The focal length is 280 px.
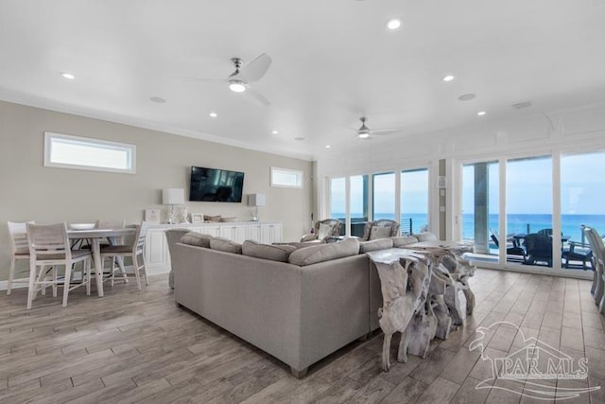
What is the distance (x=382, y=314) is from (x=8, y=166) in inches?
210

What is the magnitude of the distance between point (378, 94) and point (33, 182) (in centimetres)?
524

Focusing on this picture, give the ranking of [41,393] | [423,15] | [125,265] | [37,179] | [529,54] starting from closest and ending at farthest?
1. [41,393]
2. [423,15]
3. [529,54]
4. [37,179]
5. [125,265]

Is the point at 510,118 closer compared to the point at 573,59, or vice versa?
the point at 573,59

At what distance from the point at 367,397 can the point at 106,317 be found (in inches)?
110

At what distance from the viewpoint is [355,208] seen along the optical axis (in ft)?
25.8

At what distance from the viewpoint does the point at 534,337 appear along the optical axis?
8.22 feet

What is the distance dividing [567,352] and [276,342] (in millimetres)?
2297

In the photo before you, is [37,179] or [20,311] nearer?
[20,311]

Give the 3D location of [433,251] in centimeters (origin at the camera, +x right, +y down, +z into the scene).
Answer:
(113, 42, 246)

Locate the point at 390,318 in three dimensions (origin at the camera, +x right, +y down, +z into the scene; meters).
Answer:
(0.63, 0.83, 2.03)

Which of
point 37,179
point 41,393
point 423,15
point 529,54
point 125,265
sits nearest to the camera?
point 41,393

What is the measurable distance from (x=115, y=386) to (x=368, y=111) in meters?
4.57

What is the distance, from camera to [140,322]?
2.88 m

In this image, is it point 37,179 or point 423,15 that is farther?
point 37,179

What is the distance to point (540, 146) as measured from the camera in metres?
5.01

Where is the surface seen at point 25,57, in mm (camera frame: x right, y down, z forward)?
(-2995, -1567, 3078)

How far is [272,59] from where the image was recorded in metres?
3.08

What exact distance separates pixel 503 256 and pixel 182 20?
628 cm

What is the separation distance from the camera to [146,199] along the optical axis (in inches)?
210

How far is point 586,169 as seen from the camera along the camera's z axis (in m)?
4.72

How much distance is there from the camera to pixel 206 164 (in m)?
6.20

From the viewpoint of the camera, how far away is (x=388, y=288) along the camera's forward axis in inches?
82.5
